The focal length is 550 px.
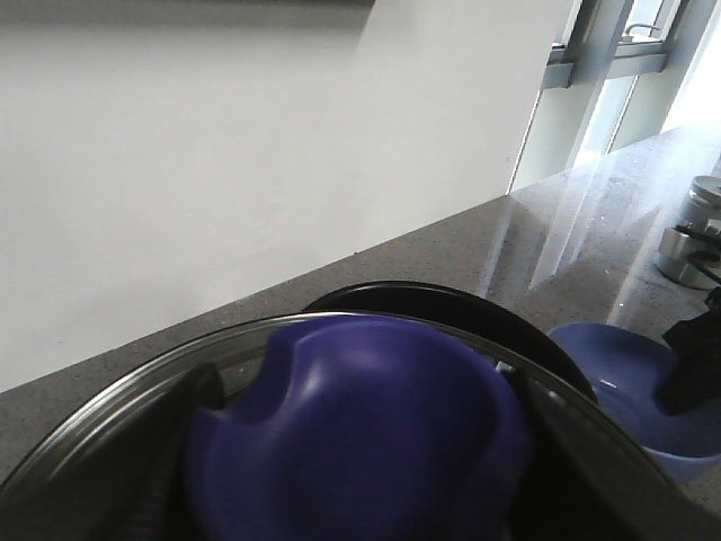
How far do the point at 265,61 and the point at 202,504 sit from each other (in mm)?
412

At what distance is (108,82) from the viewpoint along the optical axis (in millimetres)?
363

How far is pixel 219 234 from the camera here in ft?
1.62

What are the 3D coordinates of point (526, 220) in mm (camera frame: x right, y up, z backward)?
(244, 41, -822)

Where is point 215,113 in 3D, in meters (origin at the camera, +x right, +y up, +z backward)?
(-0.113, 0.104, -0.433)

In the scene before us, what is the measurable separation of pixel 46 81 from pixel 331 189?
0.955ft

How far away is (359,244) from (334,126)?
0.17 m

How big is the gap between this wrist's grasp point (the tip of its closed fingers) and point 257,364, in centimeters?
9.9

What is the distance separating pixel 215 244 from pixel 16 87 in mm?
206

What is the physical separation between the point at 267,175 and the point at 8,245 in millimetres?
210

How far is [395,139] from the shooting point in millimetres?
617

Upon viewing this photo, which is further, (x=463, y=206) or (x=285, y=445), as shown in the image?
(x=463, y=206)

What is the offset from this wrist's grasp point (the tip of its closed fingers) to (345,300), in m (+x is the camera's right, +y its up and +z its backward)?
(-0.009, 0.000, -0.229)

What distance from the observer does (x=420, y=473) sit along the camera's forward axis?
0.303 ft

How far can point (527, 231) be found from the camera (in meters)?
0.79

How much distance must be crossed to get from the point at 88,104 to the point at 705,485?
530 mm

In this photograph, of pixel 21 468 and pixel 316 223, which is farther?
pixel 316 223

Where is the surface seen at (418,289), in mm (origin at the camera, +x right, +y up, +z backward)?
(37, -27, -360)

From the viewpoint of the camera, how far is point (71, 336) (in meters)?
0.43

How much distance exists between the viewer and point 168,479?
0.09 meters

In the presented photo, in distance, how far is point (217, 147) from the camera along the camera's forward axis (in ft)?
1.48

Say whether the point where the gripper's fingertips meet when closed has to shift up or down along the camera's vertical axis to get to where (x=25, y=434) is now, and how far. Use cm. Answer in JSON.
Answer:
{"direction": "down", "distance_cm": 9.6}

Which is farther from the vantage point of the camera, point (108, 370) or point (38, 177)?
point (108, 370)

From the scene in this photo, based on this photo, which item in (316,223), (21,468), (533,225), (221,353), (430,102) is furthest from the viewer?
(533,225)

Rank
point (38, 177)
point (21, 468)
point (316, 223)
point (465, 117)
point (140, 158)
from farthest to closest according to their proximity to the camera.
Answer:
point (465, 117), point (316, 223), point (140, 158), point (38, 177), point (21, 468)

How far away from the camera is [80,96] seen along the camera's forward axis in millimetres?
356

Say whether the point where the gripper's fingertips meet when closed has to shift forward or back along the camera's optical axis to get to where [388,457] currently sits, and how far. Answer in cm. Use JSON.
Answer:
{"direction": "back", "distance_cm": 2.2}
